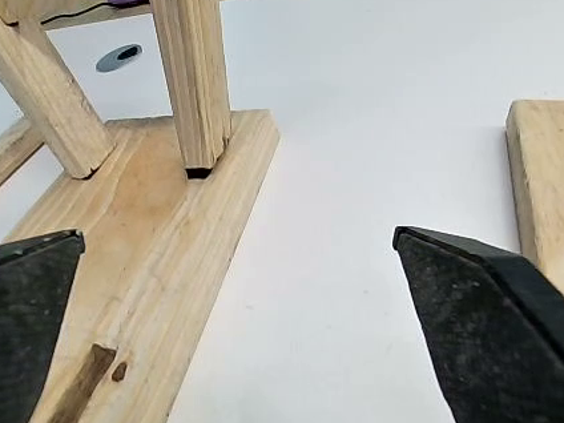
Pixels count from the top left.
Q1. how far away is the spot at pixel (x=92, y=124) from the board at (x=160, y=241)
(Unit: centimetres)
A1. Approximately 11.7 centimetres.

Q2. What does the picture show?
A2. A gripper's two fingers are over a pale surface, with a wooden structure with upright posts on the left and another piece of wood on the right.

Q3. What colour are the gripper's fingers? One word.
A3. Black

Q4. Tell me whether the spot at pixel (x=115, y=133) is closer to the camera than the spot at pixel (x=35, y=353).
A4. Nope.

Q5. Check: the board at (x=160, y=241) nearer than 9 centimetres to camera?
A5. Nope.

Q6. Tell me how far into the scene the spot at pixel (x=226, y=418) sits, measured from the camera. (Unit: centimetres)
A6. Approximately 15.6 centimetres.

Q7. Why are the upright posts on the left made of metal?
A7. They aren't metal; the upright posts on the left are made of wood.

